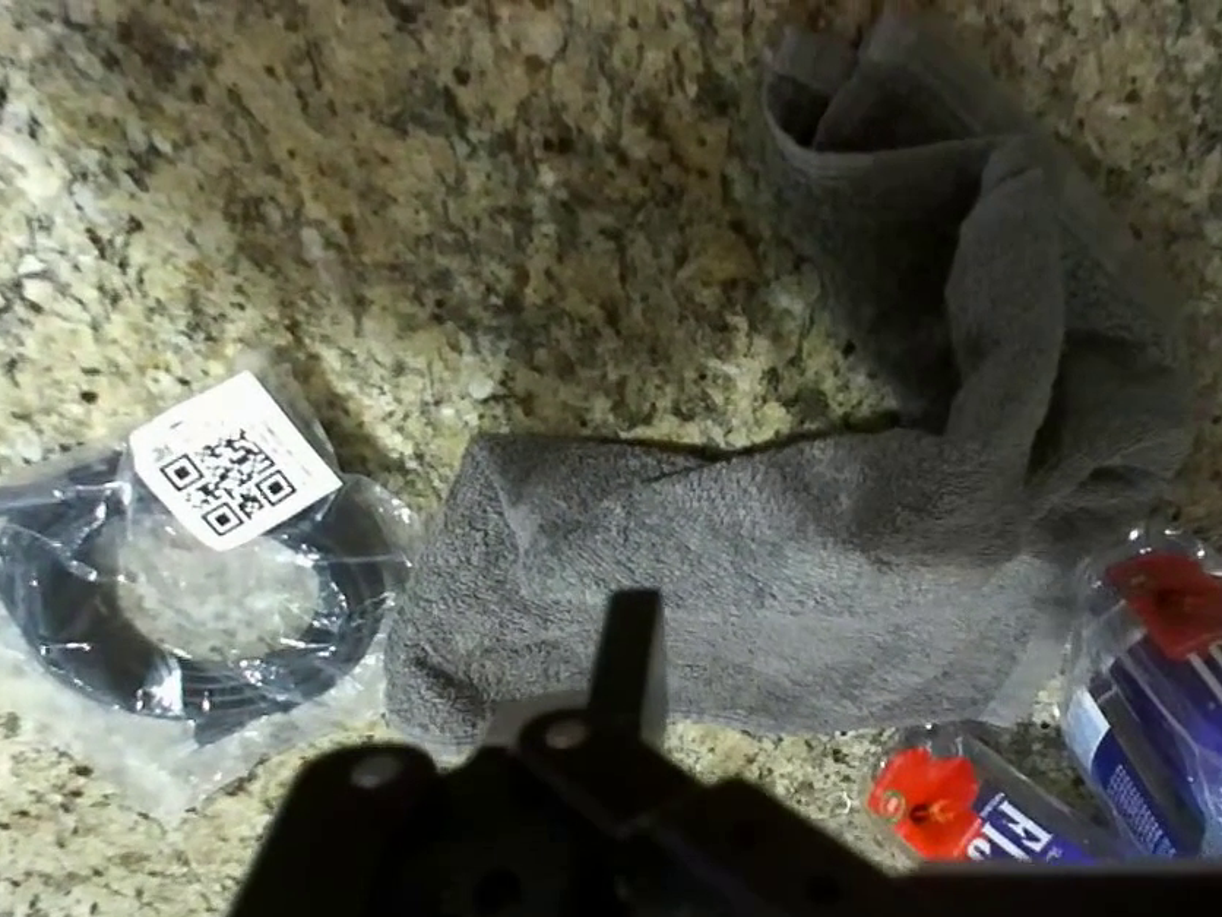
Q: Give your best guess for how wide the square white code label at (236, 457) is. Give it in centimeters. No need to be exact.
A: It's about 5 centimeters across.
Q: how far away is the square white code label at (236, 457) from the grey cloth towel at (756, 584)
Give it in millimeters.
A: I get 183 millimeters.
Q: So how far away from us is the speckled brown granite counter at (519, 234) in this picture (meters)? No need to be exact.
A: Maybe 0.37 meters.
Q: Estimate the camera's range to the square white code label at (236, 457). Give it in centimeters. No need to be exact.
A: It's 37 centimeters away.
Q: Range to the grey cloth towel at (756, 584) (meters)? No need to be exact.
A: Its depth is about 0.35 meters.
